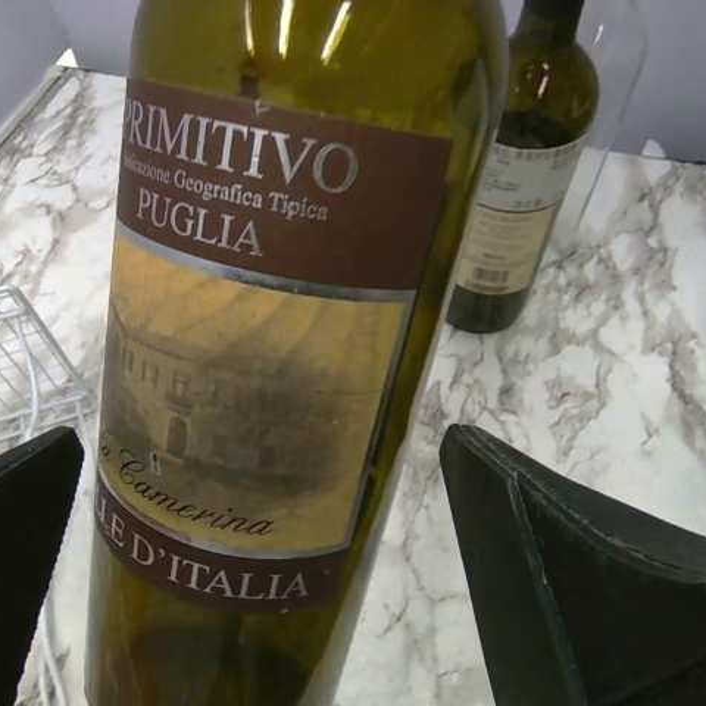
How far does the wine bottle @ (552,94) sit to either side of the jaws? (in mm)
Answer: Approximately 148 mm to the right.
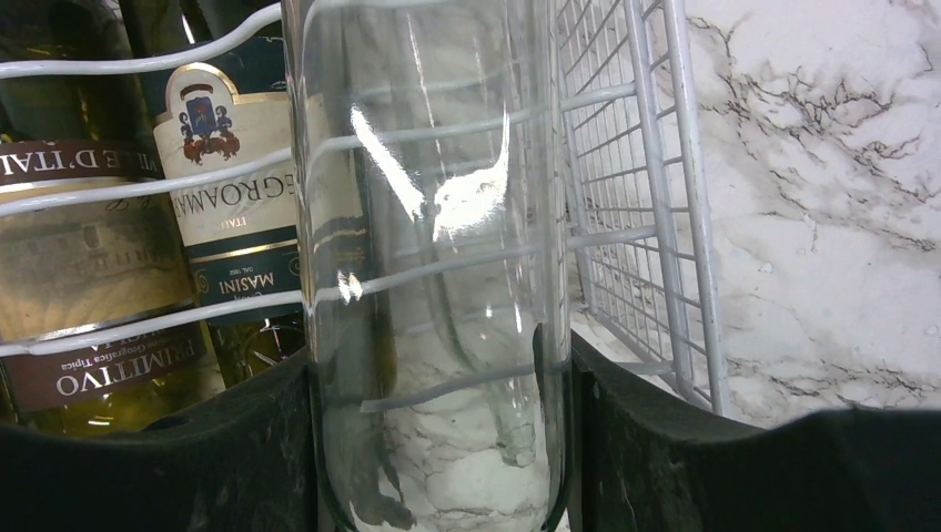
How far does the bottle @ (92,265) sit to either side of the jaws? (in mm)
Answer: Approximately 144 mm to the left.
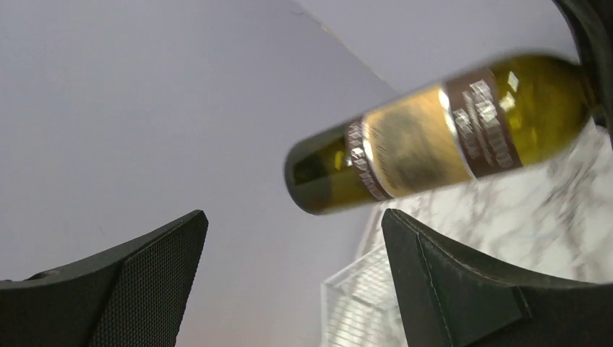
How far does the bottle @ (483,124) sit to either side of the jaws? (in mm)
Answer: Approximately 104 mm to the right.
